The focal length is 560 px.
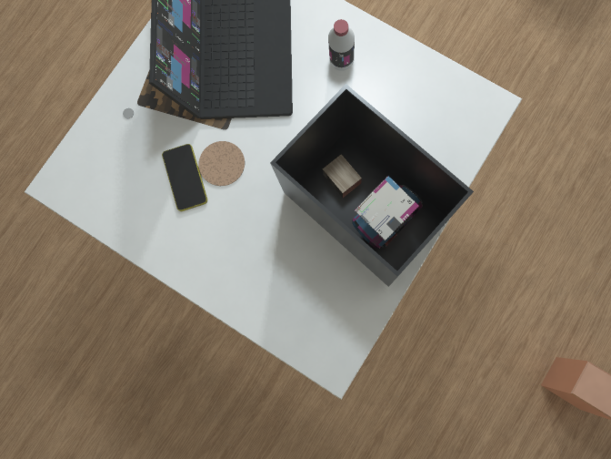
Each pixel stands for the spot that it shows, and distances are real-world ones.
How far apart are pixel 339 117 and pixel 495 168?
105.6cm

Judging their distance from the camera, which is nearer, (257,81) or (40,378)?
(257,81)

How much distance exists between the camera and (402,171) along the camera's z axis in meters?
1.158

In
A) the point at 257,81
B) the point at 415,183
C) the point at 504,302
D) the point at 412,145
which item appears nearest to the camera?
the point at 412,145

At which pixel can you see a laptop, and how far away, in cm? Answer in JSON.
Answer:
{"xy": [223, 56], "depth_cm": 126.6}

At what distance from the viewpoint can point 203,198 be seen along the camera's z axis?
1217 millimetres

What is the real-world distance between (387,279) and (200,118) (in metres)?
0.549

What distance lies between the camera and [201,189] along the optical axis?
122.1cm

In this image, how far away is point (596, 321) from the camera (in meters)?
1.855

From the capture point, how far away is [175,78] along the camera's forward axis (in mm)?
1151

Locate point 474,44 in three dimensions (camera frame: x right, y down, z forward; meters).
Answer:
(0.627, -0.688, 2.064)

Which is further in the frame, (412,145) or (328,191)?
(328,191)

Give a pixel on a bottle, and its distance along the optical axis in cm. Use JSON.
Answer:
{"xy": [341, 45], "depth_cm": 115.4}

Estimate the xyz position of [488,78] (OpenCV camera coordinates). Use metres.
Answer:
(0.673, -0.553, 2.036)

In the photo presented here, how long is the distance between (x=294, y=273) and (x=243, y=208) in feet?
0.591

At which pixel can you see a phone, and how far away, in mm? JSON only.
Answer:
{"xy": [185, 178], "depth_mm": 1229}

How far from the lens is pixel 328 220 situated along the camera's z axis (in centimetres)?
103.3

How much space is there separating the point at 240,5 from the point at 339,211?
529 millimetres

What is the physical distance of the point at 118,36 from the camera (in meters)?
2.174

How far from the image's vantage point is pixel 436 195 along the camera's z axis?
1.110 meters

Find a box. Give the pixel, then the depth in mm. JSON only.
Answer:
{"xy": [386, 208], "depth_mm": 1001}
